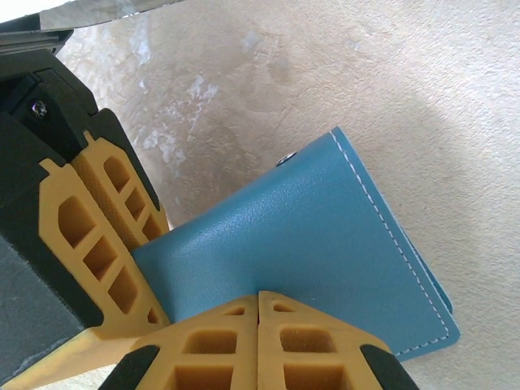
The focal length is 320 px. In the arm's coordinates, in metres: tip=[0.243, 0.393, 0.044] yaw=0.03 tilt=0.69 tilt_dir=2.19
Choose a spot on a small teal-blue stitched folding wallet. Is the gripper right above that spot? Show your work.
Small teal-blue stitched folding wallet: pixel (309, 236)
Spot straight below the gripper: (295, 288)
Offset right in the picture ≈ 0.018 m
Offset up in the picture ≈ 0.021 m
Picture right, in the arm's axes = (cos(yaw), sin(yaw)) = (cos(0.03), sin(0.03)) = (1.000, 0.030)
Picture up, in the arm's axes = (-sin(yaw), cos(yaw)) = (-0.030, 1.000)
Move = offset right × picture right + offset up × picture up = 0.018 × (1.000, 0.030) + 0.021 × (-0.030, 1.000) = (0.017, 0.022) m
Goal = tip + move = (0.243, 0.393) + (0.017, 0.022) = (0.260, 0.415) m
Length of the move = √(0.017² + 0.022²) = 0.028 m
Lined up (within 0.02 m)? 0.028 ≥ 0.02, so no
